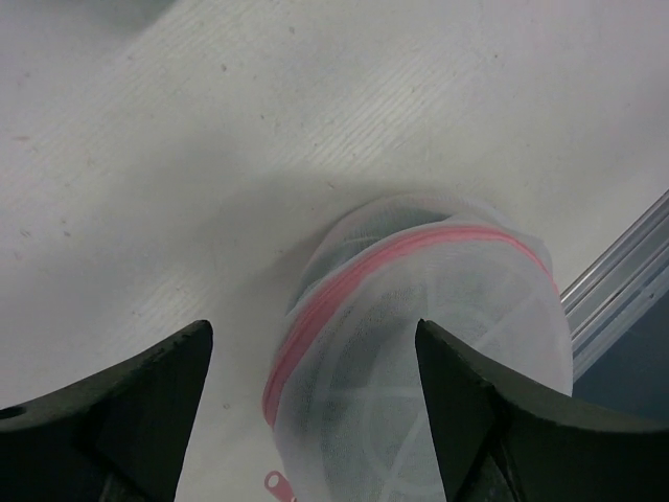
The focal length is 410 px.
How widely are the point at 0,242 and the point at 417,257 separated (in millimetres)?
206

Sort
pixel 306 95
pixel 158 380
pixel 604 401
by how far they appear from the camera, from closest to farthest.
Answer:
1. pixel 158 380
2. pixel 306 95
3. pixel 604 401

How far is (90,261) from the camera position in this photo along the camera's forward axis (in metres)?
0.219

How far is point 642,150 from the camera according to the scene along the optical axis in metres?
0.329

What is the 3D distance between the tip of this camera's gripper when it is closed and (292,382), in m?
0.029

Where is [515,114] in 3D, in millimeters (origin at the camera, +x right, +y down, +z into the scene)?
(120, -96, 279)

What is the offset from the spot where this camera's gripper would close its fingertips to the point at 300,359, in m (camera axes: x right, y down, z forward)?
(-0.007, 0.016, 0.007)

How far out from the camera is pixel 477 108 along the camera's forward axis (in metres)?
0.268

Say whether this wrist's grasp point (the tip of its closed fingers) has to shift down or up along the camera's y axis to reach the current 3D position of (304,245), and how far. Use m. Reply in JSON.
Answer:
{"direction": "up", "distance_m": 0.030}

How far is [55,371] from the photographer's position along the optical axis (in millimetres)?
231

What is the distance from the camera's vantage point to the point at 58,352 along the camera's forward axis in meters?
0.228

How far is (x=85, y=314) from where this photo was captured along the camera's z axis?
227 millimetres

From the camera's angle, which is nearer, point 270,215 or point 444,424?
point 444,424

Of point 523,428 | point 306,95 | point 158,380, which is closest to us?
point 523,428

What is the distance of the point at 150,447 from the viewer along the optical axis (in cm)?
9.5

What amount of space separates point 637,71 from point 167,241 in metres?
0.353

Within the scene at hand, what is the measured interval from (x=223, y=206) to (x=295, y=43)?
9.8 centimetres

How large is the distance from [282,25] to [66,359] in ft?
0.727

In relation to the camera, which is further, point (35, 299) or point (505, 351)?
point (35, 299)

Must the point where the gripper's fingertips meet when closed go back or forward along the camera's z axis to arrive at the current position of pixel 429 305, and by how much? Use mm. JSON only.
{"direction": "forward", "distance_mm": 24}

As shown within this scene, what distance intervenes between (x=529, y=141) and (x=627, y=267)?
0.557ft

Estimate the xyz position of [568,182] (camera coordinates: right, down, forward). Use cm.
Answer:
(17.6, -5.6, 31.3)

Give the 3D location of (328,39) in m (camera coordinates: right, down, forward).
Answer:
(-0.007, -0.119, 0.225)

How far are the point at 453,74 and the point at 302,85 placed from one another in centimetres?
9.8

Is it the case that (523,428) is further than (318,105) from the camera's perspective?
No

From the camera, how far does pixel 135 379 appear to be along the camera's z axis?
0.089 metres

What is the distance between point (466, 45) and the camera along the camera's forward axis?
25.2cm
